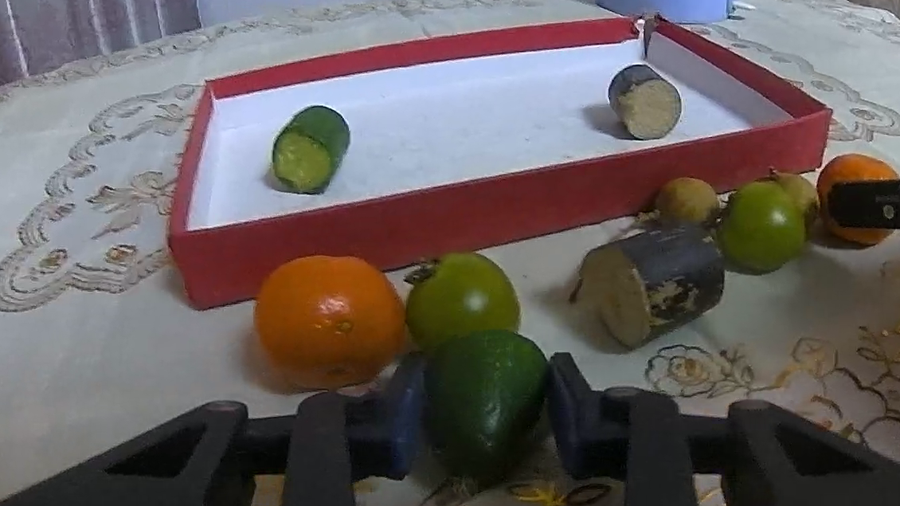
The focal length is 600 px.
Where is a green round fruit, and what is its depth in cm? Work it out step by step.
Pixel: (463, 300)
Edges: (406, 313), (512, 284)
Size in the image = √((512 − 406)² + (313 − 284)²) = 110 px
Real size ≈ 3.3 cm
Depth = focal length × real size ÷ size in the image = 600 × 3.3 ÷ 110 = 18.0 cm
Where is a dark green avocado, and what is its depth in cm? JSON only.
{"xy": [485, 398], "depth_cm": 12.9}
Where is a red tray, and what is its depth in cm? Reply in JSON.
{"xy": [509, 211], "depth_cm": 22.5}
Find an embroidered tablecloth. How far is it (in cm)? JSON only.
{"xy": [31, 354], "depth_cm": 17.8}
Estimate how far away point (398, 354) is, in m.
0.175
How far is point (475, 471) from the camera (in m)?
0.127
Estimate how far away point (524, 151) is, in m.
0.307
